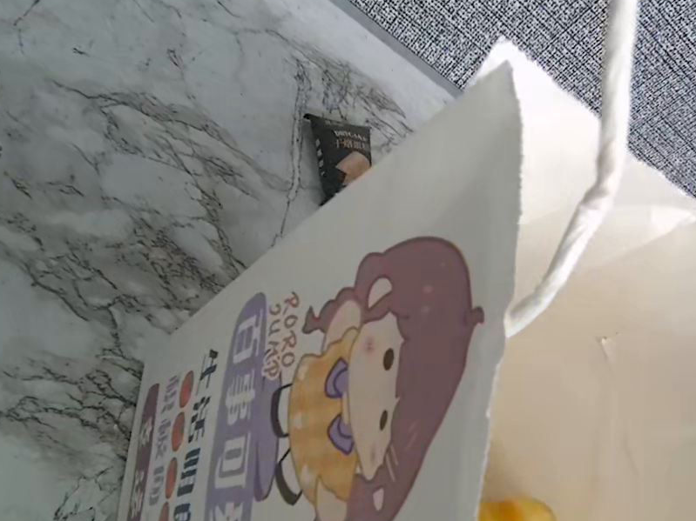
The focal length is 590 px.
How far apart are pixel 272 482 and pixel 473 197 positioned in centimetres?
8.5

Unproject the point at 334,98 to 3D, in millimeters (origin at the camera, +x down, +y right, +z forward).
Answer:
(-122, -6, 496)

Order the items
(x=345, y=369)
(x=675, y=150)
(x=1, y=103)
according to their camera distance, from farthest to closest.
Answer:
(x=675, y=150), (x=1, y=103), (x=345, y=369)

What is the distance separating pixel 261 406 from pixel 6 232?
8.66 inches

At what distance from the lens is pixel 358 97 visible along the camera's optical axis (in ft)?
1.68

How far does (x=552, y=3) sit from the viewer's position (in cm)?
54.2

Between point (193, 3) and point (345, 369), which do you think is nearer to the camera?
point (345, 369)

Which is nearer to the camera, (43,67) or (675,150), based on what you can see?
(43,67)

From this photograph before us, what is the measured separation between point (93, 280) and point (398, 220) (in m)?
0.26

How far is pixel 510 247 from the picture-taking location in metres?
0.10

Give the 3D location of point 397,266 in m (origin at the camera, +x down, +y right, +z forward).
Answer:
(0.002, 0.012, 0.124)

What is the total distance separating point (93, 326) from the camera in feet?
1.08

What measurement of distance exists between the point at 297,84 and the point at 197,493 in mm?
343

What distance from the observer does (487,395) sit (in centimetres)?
8.8

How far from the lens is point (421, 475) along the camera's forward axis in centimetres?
9.7

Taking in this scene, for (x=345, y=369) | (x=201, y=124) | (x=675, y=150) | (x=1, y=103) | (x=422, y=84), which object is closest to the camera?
(x=345, y=369)

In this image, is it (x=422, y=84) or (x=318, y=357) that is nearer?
(x=318, y=357)

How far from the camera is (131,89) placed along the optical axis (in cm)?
39.5

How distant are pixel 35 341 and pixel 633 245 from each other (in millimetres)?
282

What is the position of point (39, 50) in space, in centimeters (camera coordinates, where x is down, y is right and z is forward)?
(-10.8, -16.9, 37.1)

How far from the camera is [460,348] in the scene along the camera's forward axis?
0.319ft

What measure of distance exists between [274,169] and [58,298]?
0.17 meters

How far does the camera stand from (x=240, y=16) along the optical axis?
0.47 meters
